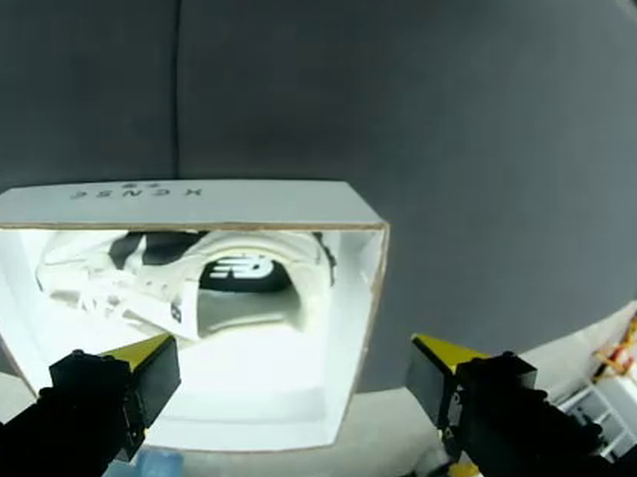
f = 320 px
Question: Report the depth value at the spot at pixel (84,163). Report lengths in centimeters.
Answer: Estimated at 24.3 cm.

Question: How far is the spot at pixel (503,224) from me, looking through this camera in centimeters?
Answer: It's 36.1 cm away.

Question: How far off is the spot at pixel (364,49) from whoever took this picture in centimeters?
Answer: The depth is 25.0 cm.

